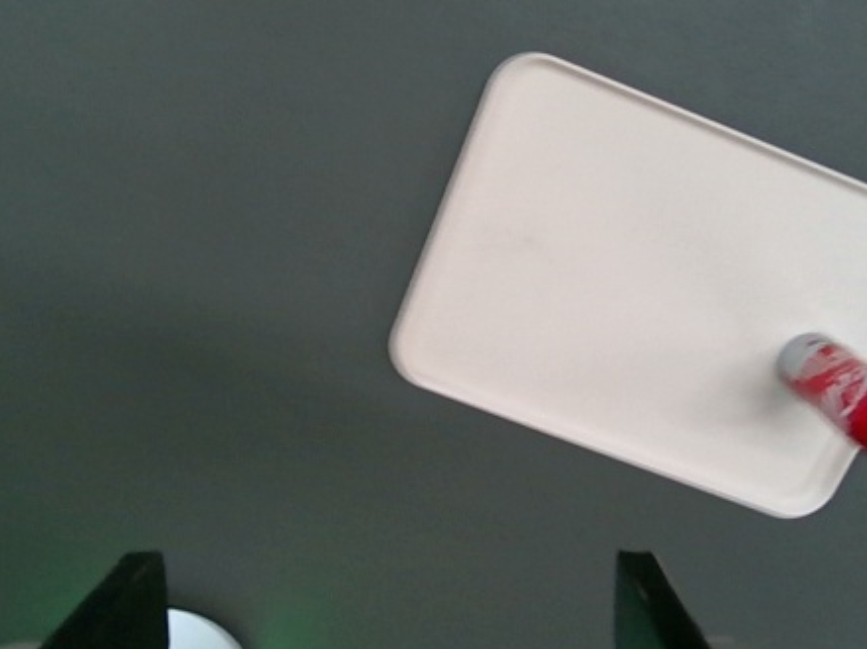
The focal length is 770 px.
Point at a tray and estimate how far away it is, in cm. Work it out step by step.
Pixel: (618, 305)
Opposite edges: (611, 457), (740, 134)
Size in pixels = √((740 - 611)² + (457 - 134)²) = 348 px
Real size ≈ 26.3 cm
Distance from the camera = focal length · real size / size in pixels = 770 · 26.3 / 348 = 58.2 cm
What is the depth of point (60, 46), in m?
0.536
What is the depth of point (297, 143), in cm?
55.0
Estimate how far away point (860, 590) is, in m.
0.633
